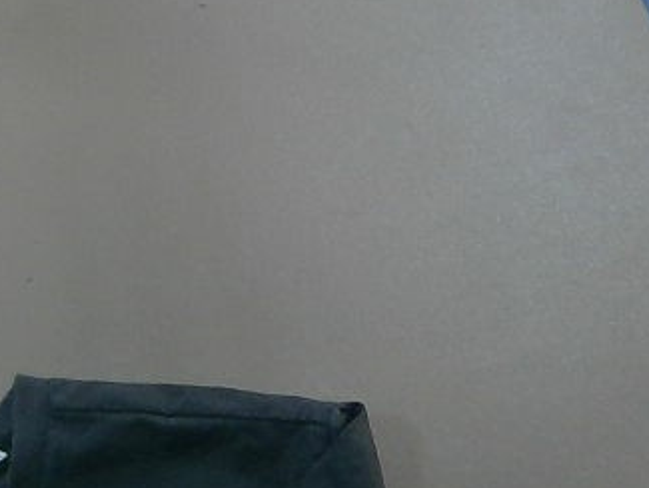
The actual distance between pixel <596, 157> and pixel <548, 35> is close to 7.2 centimetres.
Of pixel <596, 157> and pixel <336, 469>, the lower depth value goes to pixel <336, 469>.
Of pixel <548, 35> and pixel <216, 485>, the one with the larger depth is pixel <548, 35>.
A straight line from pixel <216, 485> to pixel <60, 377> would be 9.6 centimetres long.
